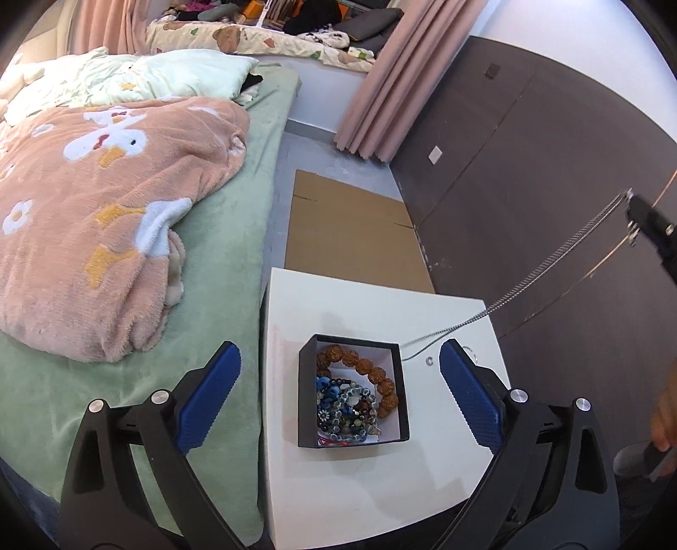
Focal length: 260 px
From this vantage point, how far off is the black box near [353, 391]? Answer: Around 10.2 inches.
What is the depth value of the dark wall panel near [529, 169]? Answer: I'd say 28.8 inches.
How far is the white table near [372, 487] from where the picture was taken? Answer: About 8.9 inches from the camera.
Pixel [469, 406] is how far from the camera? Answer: Somewhere near 3.1 inches.
